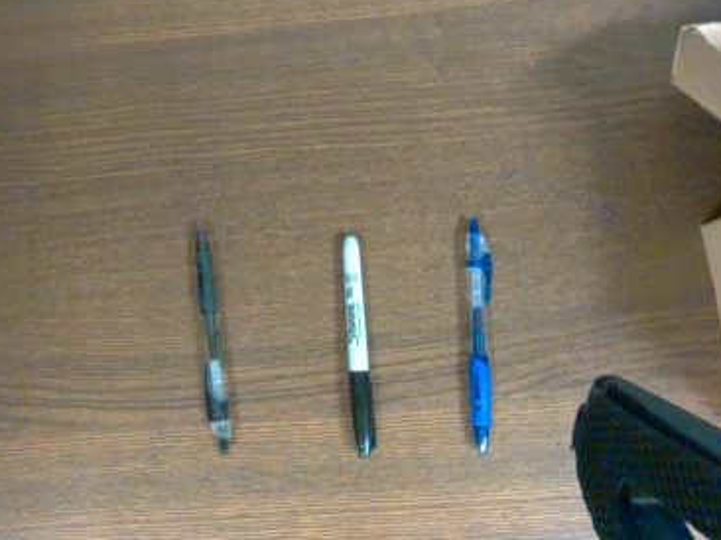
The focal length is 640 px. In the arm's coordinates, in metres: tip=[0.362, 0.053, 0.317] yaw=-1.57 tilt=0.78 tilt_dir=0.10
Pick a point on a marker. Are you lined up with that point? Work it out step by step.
Marker: at (351, 263)
Spot straight below the gripper: (324, 401)
Error right in the image ≈ 0.019 m
Error up in the image ≈ 0.087 m
Image right, in the arm's axes = (cos(yaw), sin(yaw)) = (cos(-1.57), sin(-1.57)) = (0.001, -1.000)
Image up, in the arm's axes = (-sin(yaw), cos(yaw)) = (1.000, 0.001)
Move = error right · image right + error up · image up = 0.019 · (0.001, -1.000) + 0.087 · (1.000, 0.001) = (0.087, -0.019) m
Goal = tip + move = (0.362, 0.053) + (0.087, -0.019) = (0.449, 0.034) m
Distance to move = √(0.087² + (-0.019)²) = 0.089 m
Lined up (within 0.02 m)? 0.089 ≥ 0.02, so no
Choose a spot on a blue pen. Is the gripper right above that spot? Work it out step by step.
Blue pen: at (479, 263)
Spot straight below the gripper: (324, 401)
Error right in the image ≈ 0.102 m
Error up in the image ≈ 0.086 m
Image right, in the arm's axes = (cos(yaw), sin(yaw)) = (cos(-1.57), sin(-1.57)) = (0.001, -1.000)
Image up, in the arm's axes = (-sin(yaw), cos(yaw)) = (1.000, 0.001)
Move = error right · image right + error up · image up = 0.102 · (0.001, -1.000) + 0.086 · (1.000, 0.001) = (0.086, -0.102) m
Goal = tip + move = (0.362, 0.053) + (0.086, -0.102) = (0.448, -0.049) m
Distance to move = √(0.086² + (-0.102)²) = 0.133 m
Lined up (within 0.02 m)? 0.133 ≥ 0.02, so no
